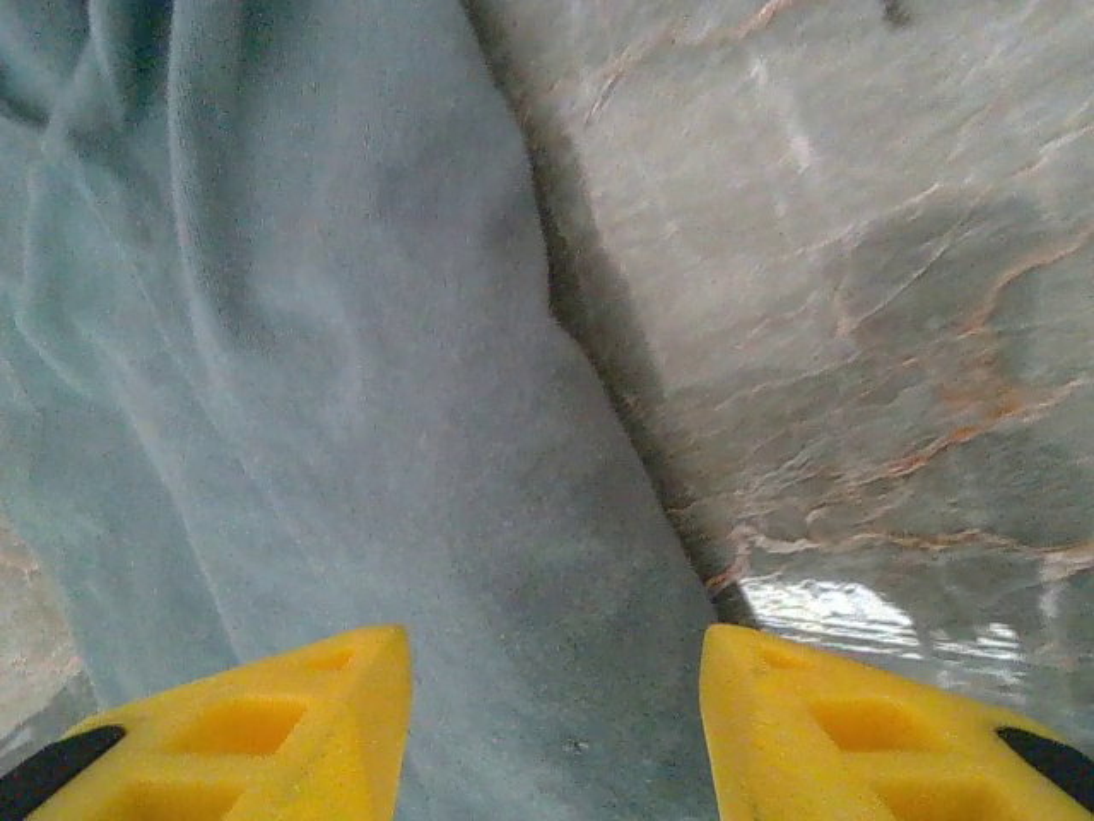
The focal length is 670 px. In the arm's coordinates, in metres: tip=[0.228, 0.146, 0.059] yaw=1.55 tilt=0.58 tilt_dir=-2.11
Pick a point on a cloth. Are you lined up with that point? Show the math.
Cloth: at (301, 411)
Spot straight below the gripper: (647, 567)
Offset right in the picture ≈ -0.081 m
Offset up in the picture ≈ 0.022 m
Picture right, in the arm's axes = (cos(yaw), sin(yaw)) = (cos(1.55), sin(1.55)) = (0.021, 1.000)
Picture up, in the arm's axes = (-sin(yaw), cos(yaw)) = (-1.000, 0.021)
Move = offset right * picture right + offset up * picture up = -0.081 * (0.021, 1.000) + 0.022 * (-1.000, 0.021) = (-0.024, -0.081) m
New position = tip + move = (0.228, 0.146) + (-0.024, -0.081) = (0.204, 0.065) m
Distance to move = sqrt((-0.024)^2 + (-0.081)^2) = 0.084 m
Lined up (within 0.02 m)? 0.084 >= 0.02, so no
